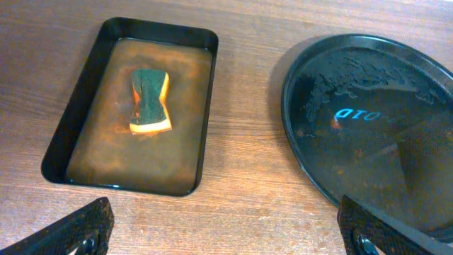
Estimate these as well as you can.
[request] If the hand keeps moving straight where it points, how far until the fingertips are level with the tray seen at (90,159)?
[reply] 186 mm
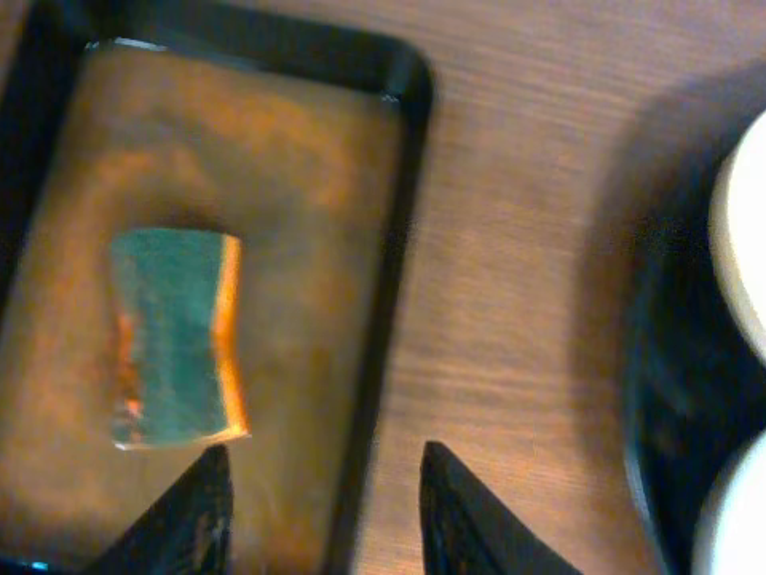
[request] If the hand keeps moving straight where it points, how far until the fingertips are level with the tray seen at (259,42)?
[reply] 210 mm
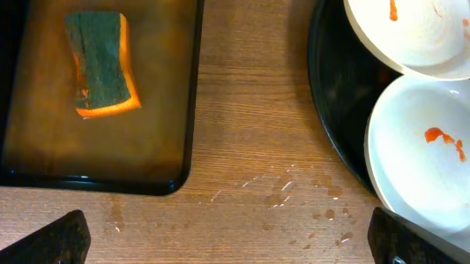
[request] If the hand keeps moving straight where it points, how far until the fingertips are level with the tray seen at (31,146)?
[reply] 162 mm
